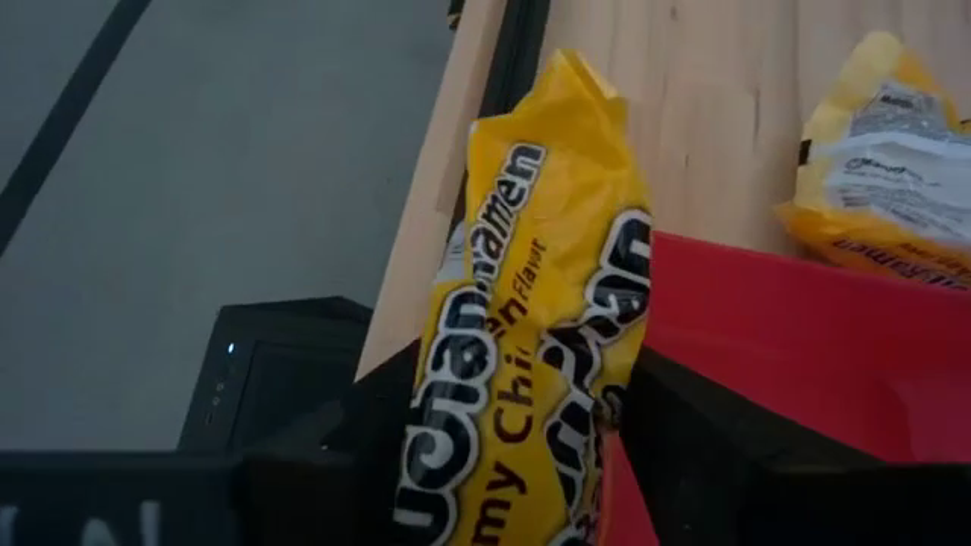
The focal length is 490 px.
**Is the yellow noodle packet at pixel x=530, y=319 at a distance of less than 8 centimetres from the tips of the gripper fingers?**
yes

